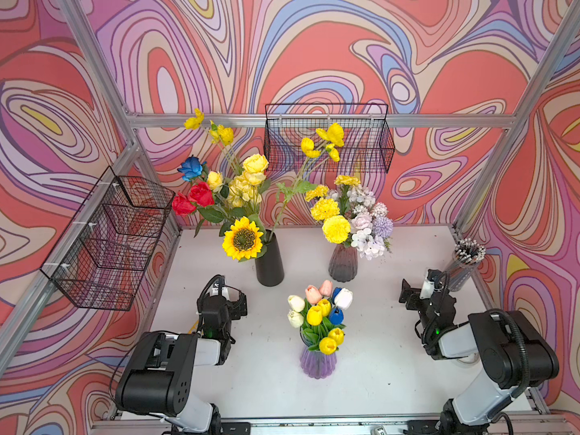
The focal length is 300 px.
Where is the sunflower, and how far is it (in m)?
(243, 240), 0.669 m
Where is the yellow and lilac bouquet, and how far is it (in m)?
(347, 211), 0.919 m
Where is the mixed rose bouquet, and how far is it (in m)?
(236, 188), 0.764 m
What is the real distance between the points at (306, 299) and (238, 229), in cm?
22.1
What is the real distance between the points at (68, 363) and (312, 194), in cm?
73.8
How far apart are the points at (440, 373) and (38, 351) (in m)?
0.992
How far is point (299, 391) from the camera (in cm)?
82.9
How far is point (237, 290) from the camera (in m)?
0.808
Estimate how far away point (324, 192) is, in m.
0.845
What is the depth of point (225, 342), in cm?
72.7
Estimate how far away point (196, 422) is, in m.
0.598
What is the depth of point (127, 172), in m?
0.866
